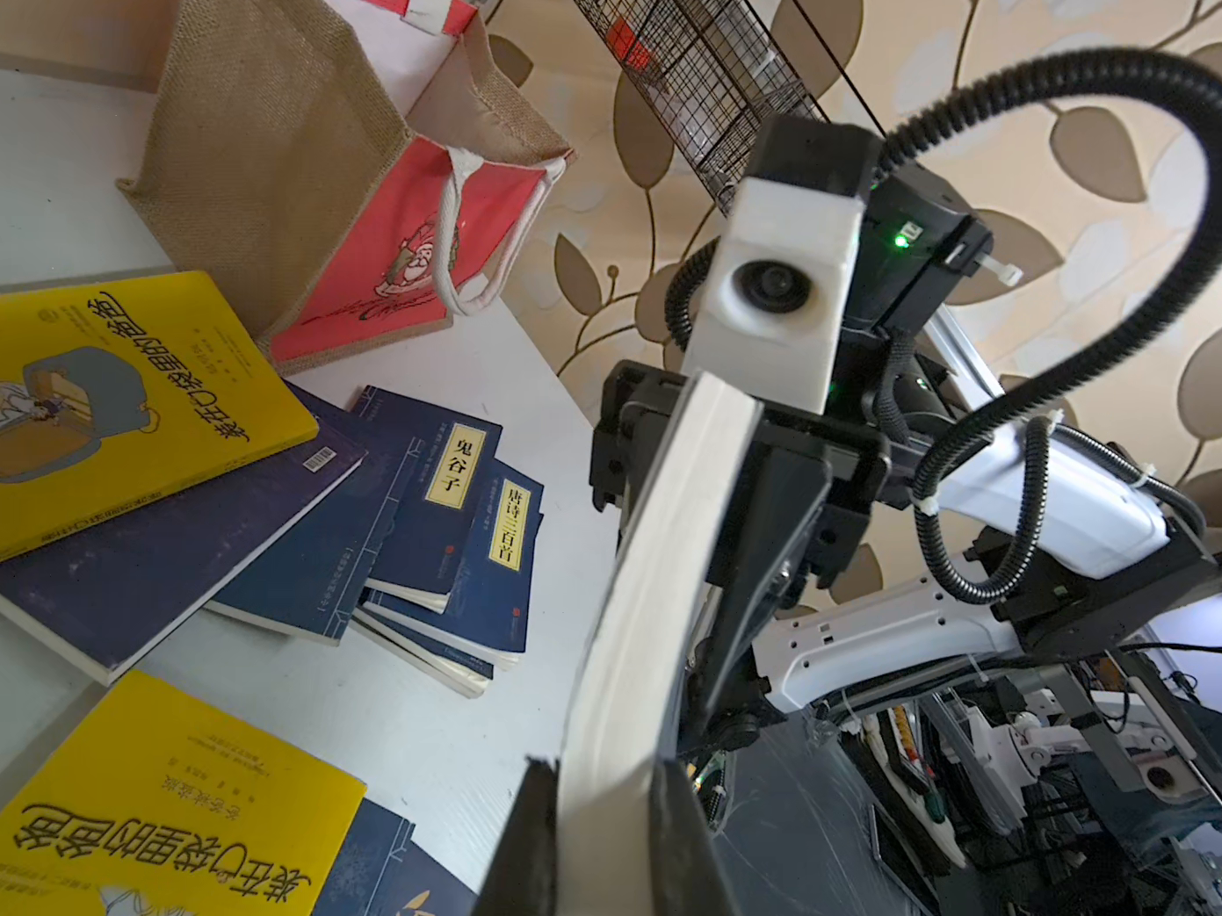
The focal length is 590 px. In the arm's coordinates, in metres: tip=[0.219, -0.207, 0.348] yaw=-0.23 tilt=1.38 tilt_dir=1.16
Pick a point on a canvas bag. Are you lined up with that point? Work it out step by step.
Canvas bag: at (347, 148)
Where the gripper would land, going straight down: below the image
Offset right in the image ~ -0.117 m
Offset up in the image ~ 0.393 m
Image right, in the arm's axes = (cos(yaw), sin(yaw)) = (cos(-0.23), sin(-0.23)) = (0.974, -0.228)
Image up, in the arm's axes = (-sin(yaw), cos(yaw)) = (0.228, 0.974)
Move = offset right * image right + offset up * image up = -0.117 * (0.974, -0.228) + 0.393 * (0.228, 0.974) = (-0.024, 0.409) m
Goal = tip + move = (0.219, -0.207) + (-0.024, 0.409) = (0.195, 0.202) m
Distance to move = sqrt((-0.024)**2 + 0.409**2) = 0.410 m
Lined up (within 0.02 m)? 0.410 >= 0.02, so no
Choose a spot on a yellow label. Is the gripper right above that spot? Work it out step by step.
Yellow label: at (452, 474)
Where the gripper would land, going straight down: below the image
Offset right in the image ~ 0.070 m
Offset up in the image ~ 0.331 m
Image right, in the arm's axes = (cos(yaw), sin(yaw)) = (cos(-0.23), sin(-0.23)) = (0.974, -0.228)
Image up, in the arm's axes = (-sin(yaw), cos(yaw)) = (0.228, 0.974)
Move = offset right * image right + offset up * image up = 0.070 * (0.974, -0.228) + 0.331 * (0.228, 0.974) = (0.144, 0.306) m
Goal = tip + move = (0.219, -0.207) + (0.144, 0.306) = (0.363, 0.099) m
Distance to move = sqrt(0.144**2 + 0.306**2) = 0.338 m
Lined up (within 0.02 m)? 0.338 >= 0.02, so no
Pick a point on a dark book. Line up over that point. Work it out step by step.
Dark book: at (417, 566)
Where the gripper would land, going straight down: below the image
Offset right in the image ~ 0.064 m
Offset up in the image ~ 0.239 m
Image right, in the arm's axes = (cos(yaw), sin(yaw)) = (cos(-0.23), sin(-0.23)) = (0.974, -0.228)
Image up, in the arm's axes = (-sin(yaw), cos(yaw)) = (0.228, 0.974)
Move = offset right * image right + offset up * image up = 0.064 * (0.974, -0.228) + 0.239 * (0.228, 0.974) = (0.117, 0.218) m
Goal = tip + move = (0.219, -0.207) + (0.117, 0.218) = (0.336, 0.011) m
Distance to move = sqrt(0.117**2 + 0.218**2) = 0.247 m
Lined up to begin with (within 0.02 m)? 0.247 >= 0.02, so no
